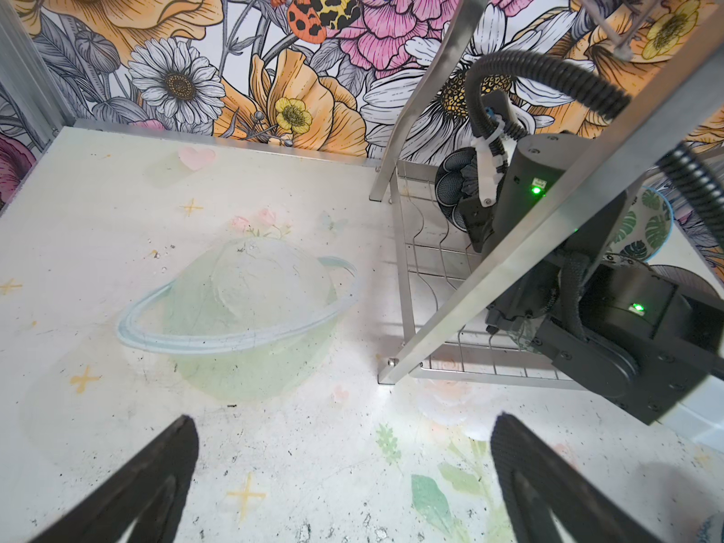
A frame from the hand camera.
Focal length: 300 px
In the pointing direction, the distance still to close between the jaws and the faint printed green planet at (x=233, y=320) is 226 millimeters.
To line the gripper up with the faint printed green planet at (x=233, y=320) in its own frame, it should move 127 millimeters left and 125 millimeters down.
